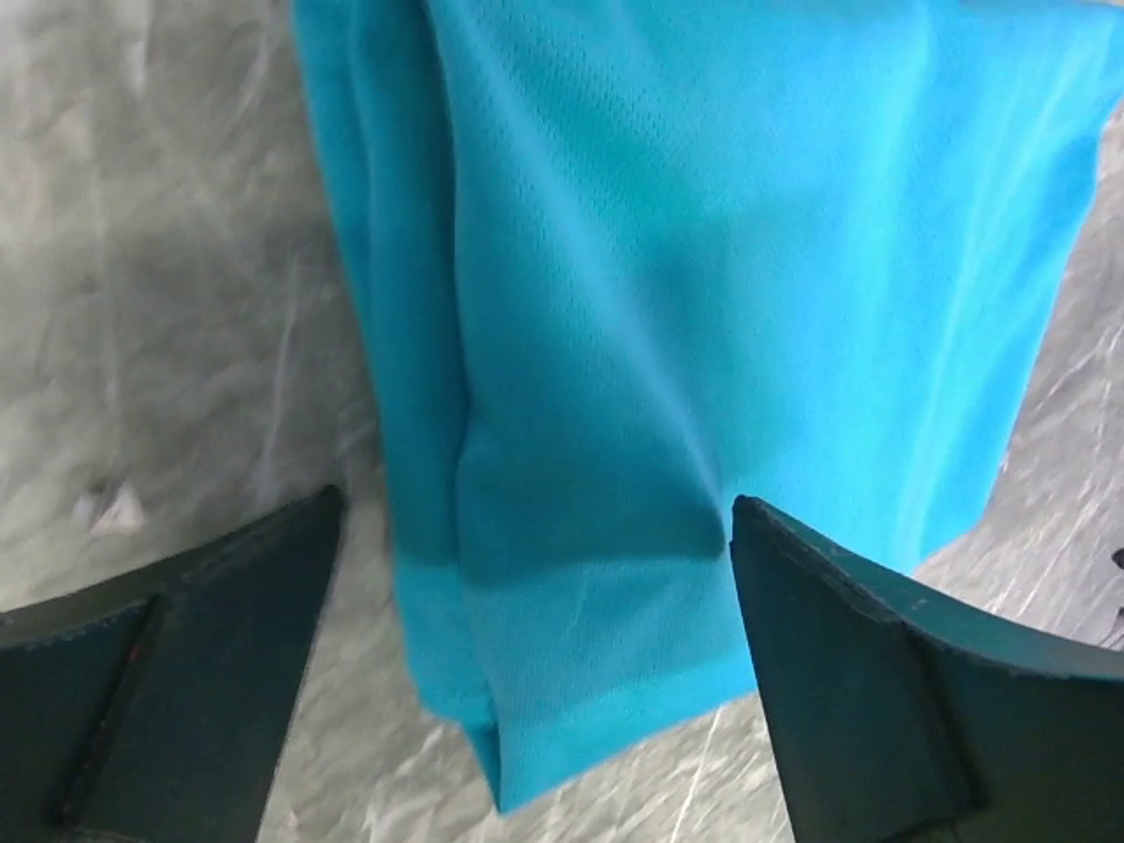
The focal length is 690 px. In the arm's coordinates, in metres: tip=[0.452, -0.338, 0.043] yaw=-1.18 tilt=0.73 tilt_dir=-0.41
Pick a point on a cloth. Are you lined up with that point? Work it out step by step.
Cloth: at (685, 255)
Where the gripper would land if lowered straight down: (532, 507)
Offset right in the image ≈ 0.033 m
Offset up in the image ≈ 0.052 m
Image right, in the arm's axes = (cos(yaw), sin(yaw)) = (cos(-1.18), sin(-1.18)) = (0.381, -0.925)
Image up, in the arm's axes = (-sin(yaw), cos(yaw)) = (0.925, 0.381)
Move = offset right × image right + offset up × image up = 0.033 × (0.381, -0.925) + 0.052 × (0.925, 0.381) = (0.061, -0.011) m
Target = tip + move = (0.452, -0.338) + (0.061, -0.011) = (0.513, -0.349) m
Distance to move = √(0.061² + (-0.011)²) = 0.062 m
Lined up (within 0.02 m)? 0.062 ≥ 0.02, so no
